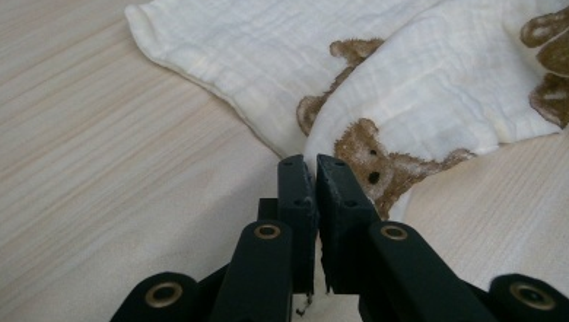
Please give distance of pixel column 250, row 85 from pixel column 209, row 195. Use cm.
I'd say 6.2 centimeters.
whats closer to the camera pixel column 488, row 225 or pixel column 318, row 26
It looks like pixel column 488, row 225 is nearer.
Which of pixel column 209, row 195 and pixel column 250, row 85 is at the front, depth-wise?
Pixel column 209, row 195 sits closer.
How far back from the lens is pixel column 225, row 134, in cm?
It's roughly 15.4 centimeters from the lens.
For this image, determine the depth of pixel column 13, row 239. Use cm.
It's 13.1 centimeters away.
Distance of pixel column 471, row 112 from the lens, in cm?
Maybe 15.0 centimeters.
